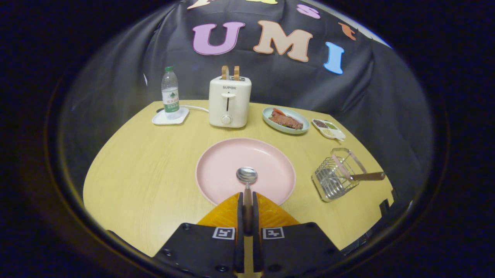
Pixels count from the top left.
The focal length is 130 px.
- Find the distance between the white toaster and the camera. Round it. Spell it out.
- thirty-one centimetres
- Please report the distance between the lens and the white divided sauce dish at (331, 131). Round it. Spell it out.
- fifty centimetres
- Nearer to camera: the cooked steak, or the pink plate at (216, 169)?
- the pink plate
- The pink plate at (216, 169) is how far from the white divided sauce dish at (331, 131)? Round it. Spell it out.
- fifty-three centimetres
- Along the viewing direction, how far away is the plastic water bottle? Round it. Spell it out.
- thirty-one centimetres
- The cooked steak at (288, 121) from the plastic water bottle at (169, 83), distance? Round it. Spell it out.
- forty-five centimetres
